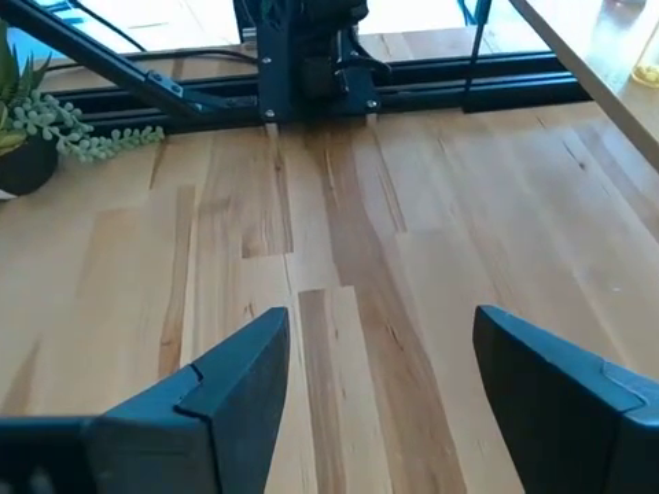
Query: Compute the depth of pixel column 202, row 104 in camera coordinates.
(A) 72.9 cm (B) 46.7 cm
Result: (B) 46.7 cm
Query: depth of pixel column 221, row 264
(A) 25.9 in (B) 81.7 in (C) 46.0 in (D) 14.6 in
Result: (D) 14.6 in
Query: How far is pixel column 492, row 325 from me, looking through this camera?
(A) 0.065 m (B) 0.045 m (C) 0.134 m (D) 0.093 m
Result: (D) 0.093 m
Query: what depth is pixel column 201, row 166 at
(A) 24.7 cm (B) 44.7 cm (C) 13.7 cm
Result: (B) 44.7 cm
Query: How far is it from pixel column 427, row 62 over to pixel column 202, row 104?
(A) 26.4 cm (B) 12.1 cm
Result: (A) 26.4 cm
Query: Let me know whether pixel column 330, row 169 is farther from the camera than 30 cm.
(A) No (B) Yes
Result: (B) Yes
